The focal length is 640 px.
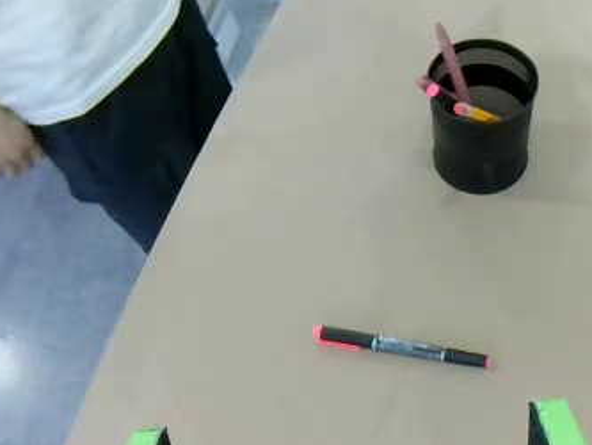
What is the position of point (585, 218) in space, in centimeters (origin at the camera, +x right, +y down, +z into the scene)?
(23.6, -0.5, 49.0)

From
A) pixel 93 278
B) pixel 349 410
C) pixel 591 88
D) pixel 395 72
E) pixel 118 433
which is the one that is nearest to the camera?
pixel 349 410

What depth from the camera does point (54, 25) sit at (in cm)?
62.9

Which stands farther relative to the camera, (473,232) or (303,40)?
(303,40)

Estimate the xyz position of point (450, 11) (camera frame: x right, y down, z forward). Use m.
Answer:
(0.156, -0.218, 0.626)

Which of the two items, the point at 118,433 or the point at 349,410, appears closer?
the point at 349,410

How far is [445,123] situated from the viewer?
469mm

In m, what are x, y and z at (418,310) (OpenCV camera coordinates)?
(0.094, 0.068, 0.488)

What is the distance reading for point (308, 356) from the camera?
49.1cm

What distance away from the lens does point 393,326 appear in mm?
487

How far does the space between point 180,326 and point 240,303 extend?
55mm

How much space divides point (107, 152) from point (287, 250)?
1.168 feet

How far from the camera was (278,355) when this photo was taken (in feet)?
1.63

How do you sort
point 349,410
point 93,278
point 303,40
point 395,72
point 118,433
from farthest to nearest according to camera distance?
point 93,278 → point 303,40 → point 395,72 → point 118,433 → point 349,410

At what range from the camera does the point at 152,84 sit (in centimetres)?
78.8

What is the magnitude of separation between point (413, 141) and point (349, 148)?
0.06 meters

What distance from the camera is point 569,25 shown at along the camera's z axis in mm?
585

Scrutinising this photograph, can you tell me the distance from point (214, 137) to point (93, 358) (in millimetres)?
1197

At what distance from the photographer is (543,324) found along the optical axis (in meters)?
0.46

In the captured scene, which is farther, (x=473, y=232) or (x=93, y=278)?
(x=93, y=278)

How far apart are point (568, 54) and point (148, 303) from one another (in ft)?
1.49

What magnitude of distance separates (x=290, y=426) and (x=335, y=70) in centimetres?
34.1

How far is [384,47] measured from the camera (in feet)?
2.04
